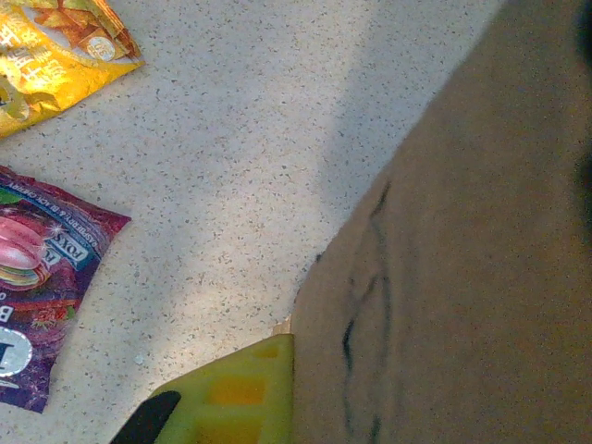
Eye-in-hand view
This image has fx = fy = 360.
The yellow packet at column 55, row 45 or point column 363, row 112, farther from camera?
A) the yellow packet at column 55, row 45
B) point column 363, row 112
B
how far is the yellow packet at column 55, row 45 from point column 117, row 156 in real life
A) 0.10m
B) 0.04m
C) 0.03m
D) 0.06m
A
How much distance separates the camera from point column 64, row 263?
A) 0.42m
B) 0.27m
B
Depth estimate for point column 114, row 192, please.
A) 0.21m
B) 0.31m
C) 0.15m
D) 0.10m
B
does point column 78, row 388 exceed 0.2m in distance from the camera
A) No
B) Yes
B
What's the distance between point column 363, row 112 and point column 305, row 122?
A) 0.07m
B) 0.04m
A
